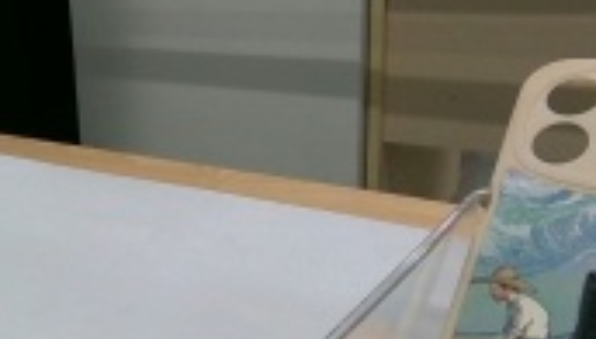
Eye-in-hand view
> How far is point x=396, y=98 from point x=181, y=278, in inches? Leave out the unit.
48.6
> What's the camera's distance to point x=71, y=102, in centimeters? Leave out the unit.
162.5
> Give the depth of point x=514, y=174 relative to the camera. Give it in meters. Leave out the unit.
0.296
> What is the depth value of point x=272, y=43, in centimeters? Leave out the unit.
164.1
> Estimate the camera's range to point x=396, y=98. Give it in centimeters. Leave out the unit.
158.9
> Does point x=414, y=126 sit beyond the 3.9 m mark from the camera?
No
